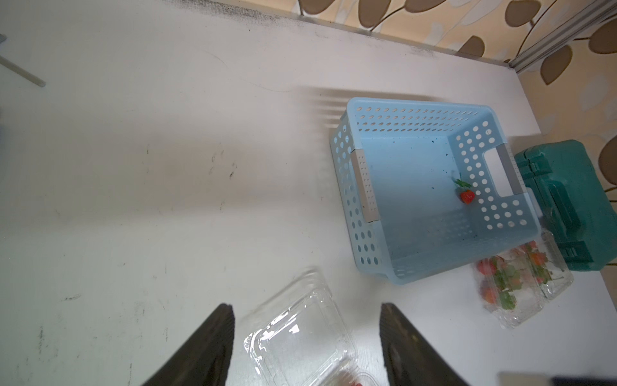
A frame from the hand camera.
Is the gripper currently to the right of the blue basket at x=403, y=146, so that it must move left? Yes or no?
no
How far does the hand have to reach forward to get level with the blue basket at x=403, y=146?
around 31.6 centimetres
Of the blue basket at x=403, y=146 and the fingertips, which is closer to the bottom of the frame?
the fingertips
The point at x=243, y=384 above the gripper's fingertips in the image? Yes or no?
no
